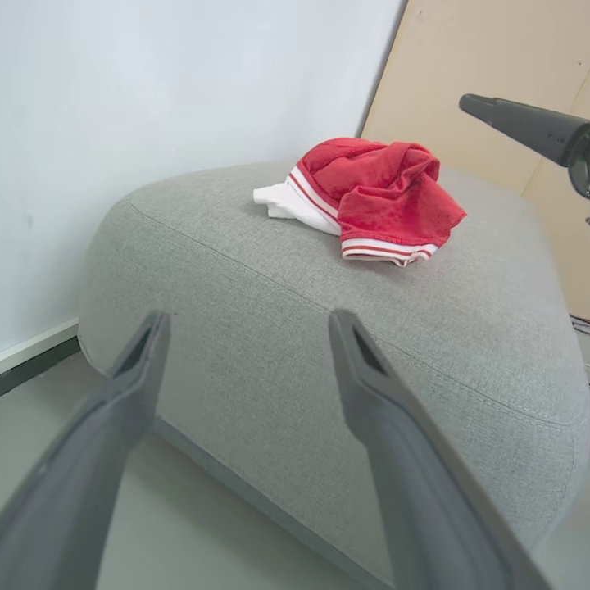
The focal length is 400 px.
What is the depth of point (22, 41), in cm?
36.6
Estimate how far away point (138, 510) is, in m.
0.46
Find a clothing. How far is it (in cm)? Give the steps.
Location: (362, 191)
Edge pixels: (255, 189), (462, 210)
Size in pixels = √((462 − 255)² + (210 − 189)²) = 208 px
Actual size ≈ 20.0 cm
Distance from the camera = focal length × actual size ÷ size in pixels = 400 × 20.0 ÷ 208 = 38.5 cm
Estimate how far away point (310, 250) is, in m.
0.39
